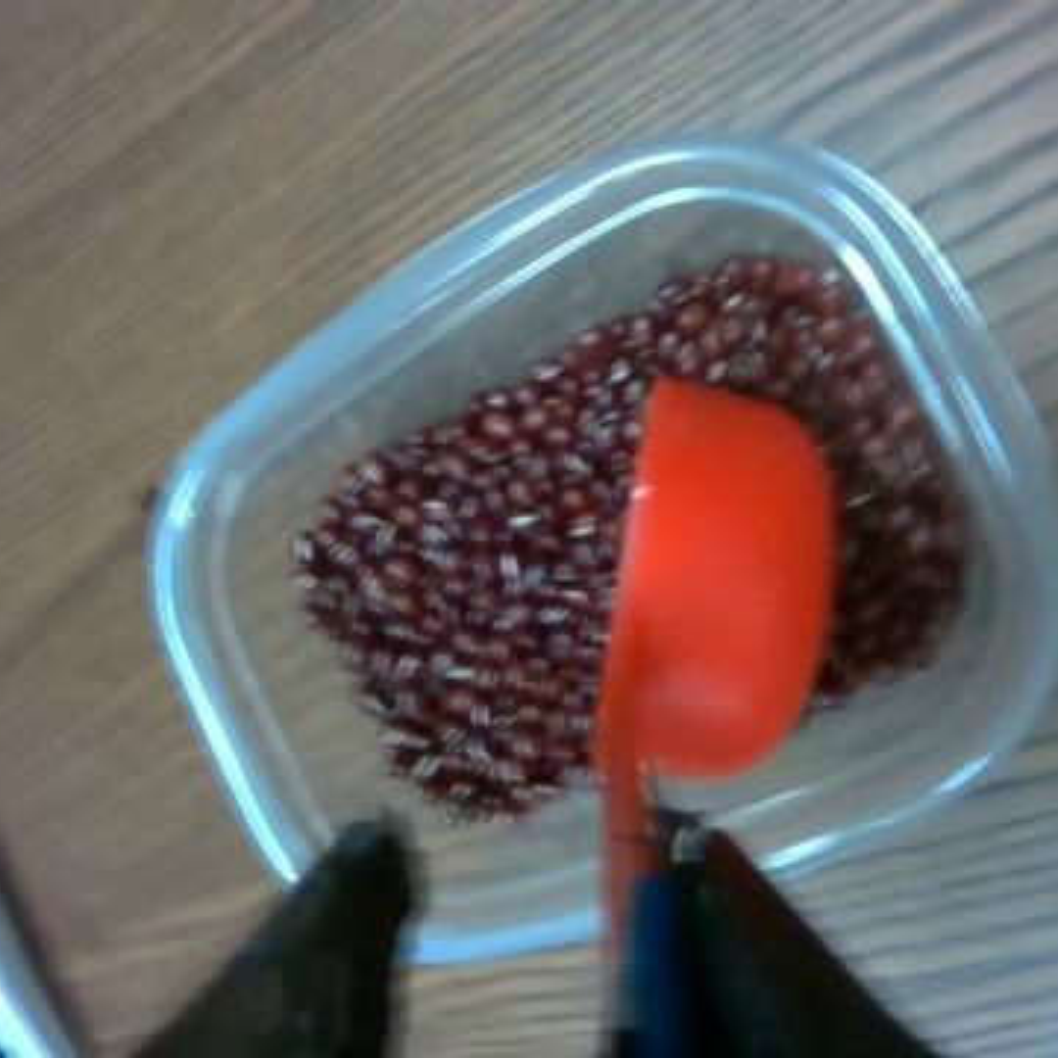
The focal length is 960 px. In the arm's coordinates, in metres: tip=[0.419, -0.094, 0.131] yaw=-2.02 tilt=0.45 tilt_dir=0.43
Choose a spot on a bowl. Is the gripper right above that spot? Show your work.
Bowl: at (553, 263)
Going straight down, the gripper lands at: (765, 593)
Error right in the picture ≈ -0.029 m
Error up in the picture ≈ 0.068 m
Picture right, in the arm's axes = (cos(yaw), sin(yaw)) = (cos(-2.02), sin(-2.02)) = (-0.434, -0.901)
Picture up, in the arm's axes = (-sin(yaw), cos(yaw)) = (0.901, -0.434)
Move = error right × picture right + error up × picture up = -0.029 × (-0.434, -0.901) + 0.068 × (0.901, -0.434) = (0.074, -0.003) m
Goal = tip + move = (0.419, -0.094) + (0.074, -0.003) = (0.493, -0.097) m
Length of the move = √(0.074² + (-0.003)²) = 0.074 m
Lined up (within 0.02 m)? 0.074 ≥ 0.02, so no
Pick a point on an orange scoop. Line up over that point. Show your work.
Orange scoop: at (730, 553)
Going straight down, the gripper lands at: (765, 593)
Error right in the picture ≈ 0.008 m (measured parallel to the ground, though from here the point appears left of the landing spot)
Error up in the picture ≈ 0.025 m
Picture right, in the arm's axes = (cos(yaw), sin(yaw)) = (cos(-2.02), sin(-2.02)) = (-0.434, -0.901)
Picture up, in the arm's axes = (-sin(yaw), cos(yaw)) = (0.901, -0.434)
Move = error right × picture right + error up × picture up = 0.008 × (-0.434, -0.901) + 0.025 × (0.901, -0.434) = (0.019, -0.018) m
Goal = tip + move = (0.419, -0.094) + (0.019, -0.018) = (0.438, -0.112) m
Length of the move = √(0.019² + (-0.018)²) = 0.026 m
Already lined up (within 0.02 m)? 0.026 ≥ 0.02, so no
